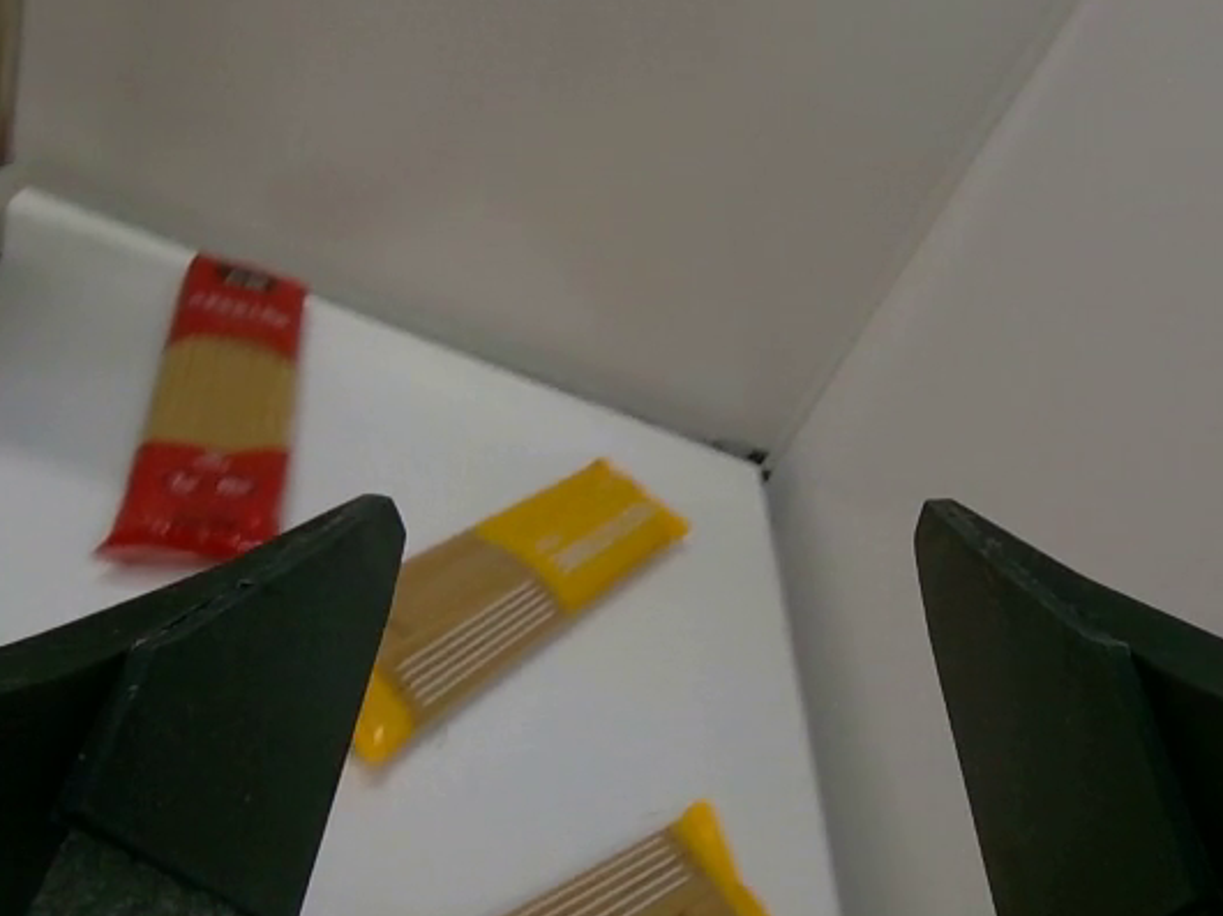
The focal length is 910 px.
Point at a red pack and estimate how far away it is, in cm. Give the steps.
Pixel: (204, 487)
Edges: (152, 404), (286, 445)
Apparent size = √((286 - 152)² + (445 - 404)²) = 140 px
Actual size ≈ 7.7 cm
Distance = focal length · actual size / apparent size = 910 · 7.7 / 140 = 50.0 cm
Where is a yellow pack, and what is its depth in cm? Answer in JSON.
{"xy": [488, 596], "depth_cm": 52.6}
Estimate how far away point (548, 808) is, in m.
0.459
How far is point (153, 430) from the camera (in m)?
0.504
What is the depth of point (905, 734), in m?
0.532
